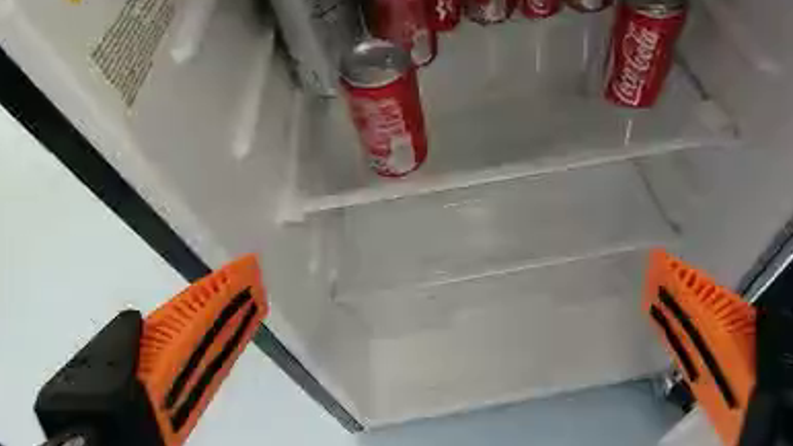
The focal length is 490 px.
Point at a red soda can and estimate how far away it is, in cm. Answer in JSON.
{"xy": [379, 77], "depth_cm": 36.1}
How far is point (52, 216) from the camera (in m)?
0.935
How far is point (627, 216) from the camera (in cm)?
59.9
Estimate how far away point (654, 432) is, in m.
0.619
